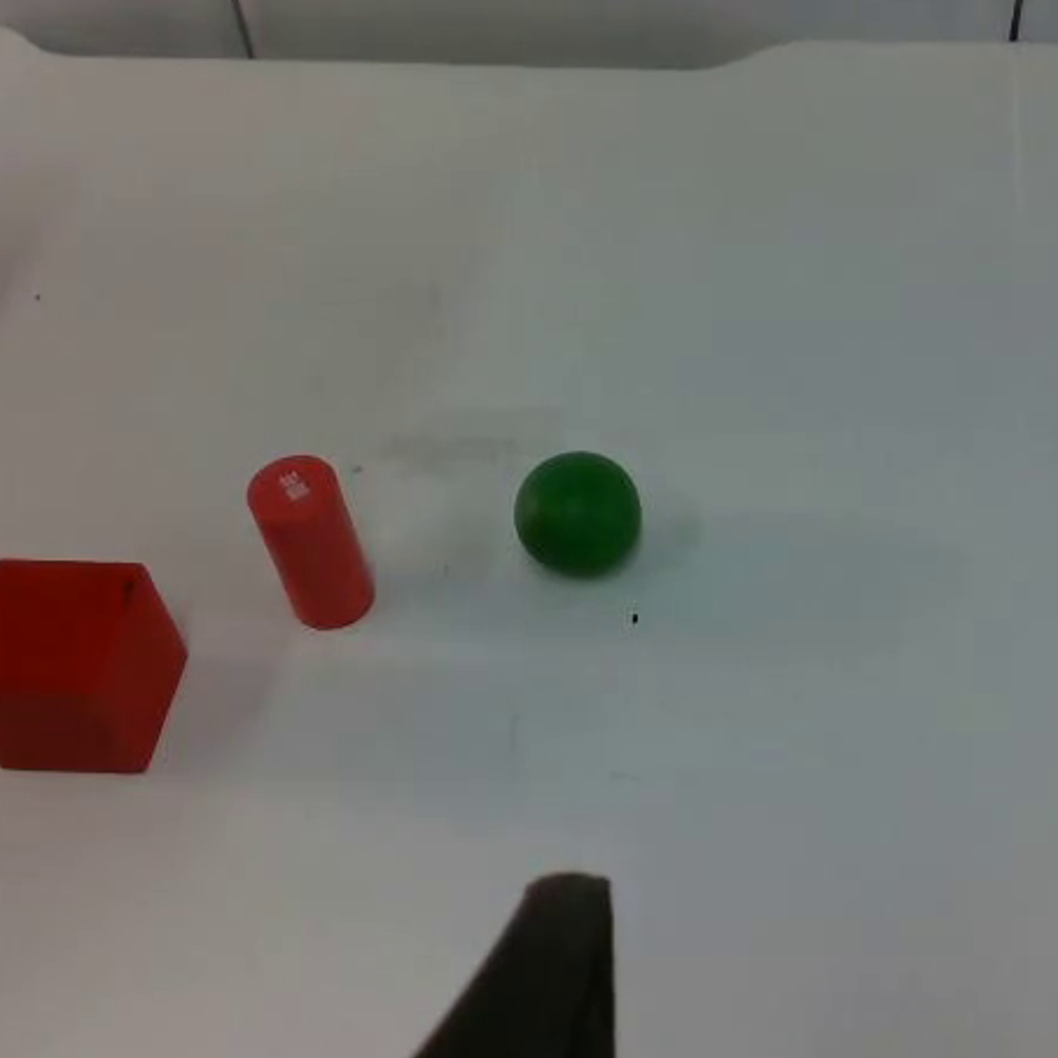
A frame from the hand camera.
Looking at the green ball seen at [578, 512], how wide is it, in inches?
1.7
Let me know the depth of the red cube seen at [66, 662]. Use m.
0.425
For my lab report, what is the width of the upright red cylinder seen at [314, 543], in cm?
2.8
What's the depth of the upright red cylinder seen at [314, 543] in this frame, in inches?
18.2
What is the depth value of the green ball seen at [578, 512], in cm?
48.1
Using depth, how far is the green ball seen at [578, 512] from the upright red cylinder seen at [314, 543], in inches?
3.4
